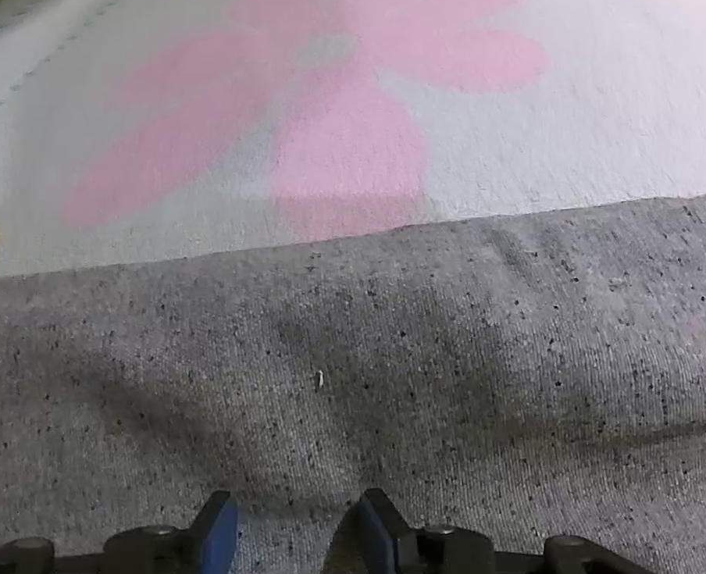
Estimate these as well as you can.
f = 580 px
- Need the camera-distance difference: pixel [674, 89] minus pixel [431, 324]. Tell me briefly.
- By about 5in.
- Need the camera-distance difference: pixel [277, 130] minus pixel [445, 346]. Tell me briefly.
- By about 4in.
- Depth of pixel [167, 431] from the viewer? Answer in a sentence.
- It's about 6in away.
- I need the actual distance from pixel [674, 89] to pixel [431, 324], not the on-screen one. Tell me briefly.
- Somewhere around 9in.
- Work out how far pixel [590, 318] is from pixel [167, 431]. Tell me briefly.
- About 5in apart.
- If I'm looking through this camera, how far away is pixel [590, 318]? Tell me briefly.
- Maybe 6in.
